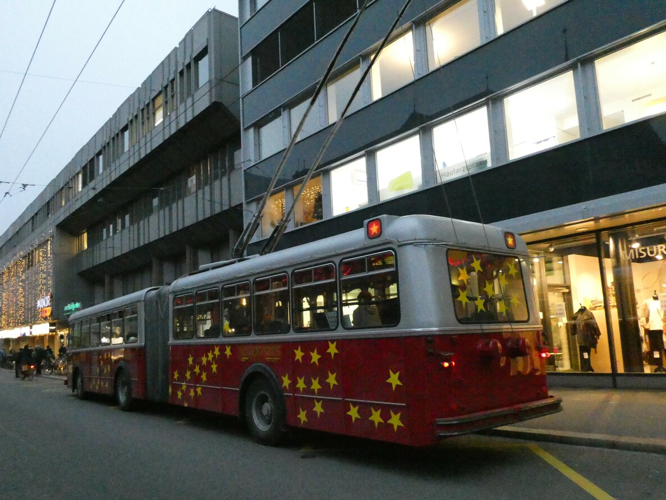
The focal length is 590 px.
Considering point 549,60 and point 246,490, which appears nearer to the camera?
point 246,490

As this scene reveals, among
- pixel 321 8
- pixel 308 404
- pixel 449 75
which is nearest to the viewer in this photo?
pixel 308 404

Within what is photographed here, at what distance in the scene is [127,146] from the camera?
35.2 meters

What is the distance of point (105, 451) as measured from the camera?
851cm

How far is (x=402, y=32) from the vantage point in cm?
1627

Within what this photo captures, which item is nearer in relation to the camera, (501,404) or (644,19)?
(501,404)

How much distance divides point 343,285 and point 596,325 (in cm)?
776

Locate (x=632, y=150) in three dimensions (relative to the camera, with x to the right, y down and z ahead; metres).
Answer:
(5.56, -1.85, 10.98)

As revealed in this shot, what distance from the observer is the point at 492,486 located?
236 inches

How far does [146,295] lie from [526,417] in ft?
28.9

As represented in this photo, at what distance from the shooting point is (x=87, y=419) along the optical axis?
40.5 ft

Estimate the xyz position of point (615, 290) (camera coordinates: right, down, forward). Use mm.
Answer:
(5858, 844, 12261)

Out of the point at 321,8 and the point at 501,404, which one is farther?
the point at 321,8

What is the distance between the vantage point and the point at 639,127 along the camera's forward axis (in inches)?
429

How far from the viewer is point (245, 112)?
899 inches

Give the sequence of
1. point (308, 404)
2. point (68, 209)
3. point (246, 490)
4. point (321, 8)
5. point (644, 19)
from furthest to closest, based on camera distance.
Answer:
point (68, 209) → point (321, 8) → point (644, 19) → point (308, 404) → point (246, 490)

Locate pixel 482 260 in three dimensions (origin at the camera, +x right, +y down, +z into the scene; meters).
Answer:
(1.85, 0.14, 7.29)

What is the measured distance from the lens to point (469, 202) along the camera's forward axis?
550 inches

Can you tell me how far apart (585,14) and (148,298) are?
425 inches

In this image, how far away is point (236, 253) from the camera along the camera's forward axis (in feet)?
36.4

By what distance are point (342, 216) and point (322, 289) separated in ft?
33.6

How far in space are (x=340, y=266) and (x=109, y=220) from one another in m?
38.6

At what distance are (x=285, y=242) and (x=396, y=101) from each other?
6.53m
